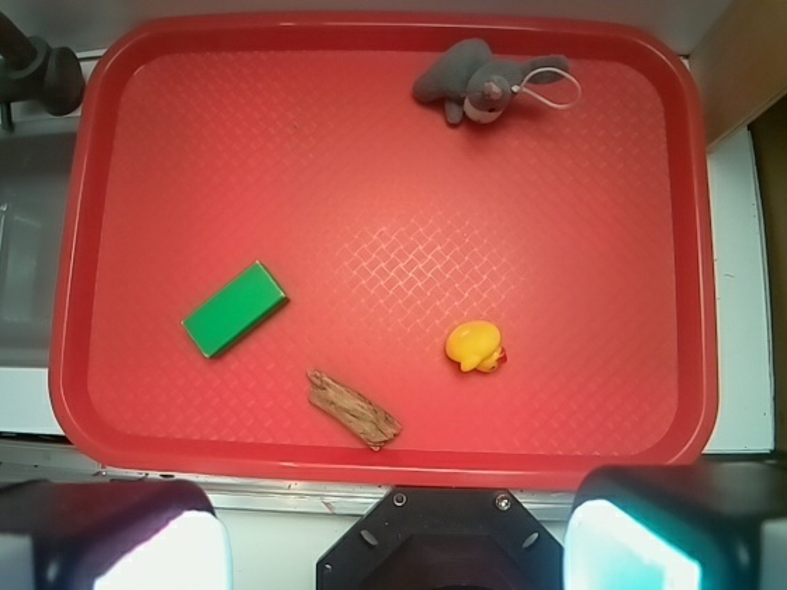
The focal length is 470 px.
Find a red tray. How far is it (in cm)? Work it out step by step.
Pixel: (248, 139)
Opposite edges: (65, 240), (710, 257)
Size in the image = √((710 - 65)² + (257 - 240)²) = 645 px
Physical size ≈ 44.1 cm
Depth = focal length × physical size / size in the image = 470 × 44.1 / 645 = 32.1 cm
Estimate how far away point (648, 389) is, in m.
0.310
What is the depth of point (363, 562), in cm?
28.8
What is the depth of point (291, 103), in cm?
33.2
